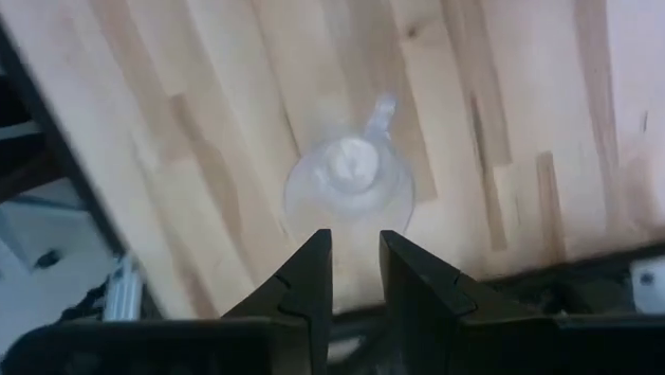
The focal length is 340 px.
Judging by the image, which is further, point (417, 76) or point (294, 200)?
point (294, 200)

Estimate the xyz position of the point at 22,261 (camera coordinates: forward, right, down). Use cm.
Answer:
(135.3, -123.2, 29.2)

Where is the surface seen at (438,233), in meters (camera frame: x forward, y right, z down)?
(0.285, 0.088, 0.038)

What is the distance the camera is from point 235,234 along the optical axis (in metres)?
0.302

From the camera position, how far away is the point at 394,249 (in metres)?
0.092

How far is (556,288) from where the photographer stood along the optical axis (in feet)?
0.844

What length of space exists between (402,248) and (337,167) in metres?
0.185

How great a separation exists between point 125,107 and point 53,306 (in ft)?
5.405

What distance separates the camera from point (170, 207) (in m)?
0.298

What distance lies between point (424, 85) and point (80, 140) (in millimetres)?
281

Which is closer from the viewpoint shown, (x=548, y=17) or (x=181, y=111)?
(x=548, y=17)

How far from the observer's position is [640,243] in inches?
10.70

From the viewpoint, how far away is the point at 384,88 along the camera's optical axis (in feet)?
0.821

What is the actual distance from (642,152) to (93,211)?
447mm

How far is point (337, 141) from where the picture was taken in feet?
0.874

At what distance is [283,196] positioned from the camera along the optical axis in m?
0.287

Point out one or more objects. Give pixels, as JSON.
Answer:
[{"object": "clear glass cup", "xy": [349, 185]}]
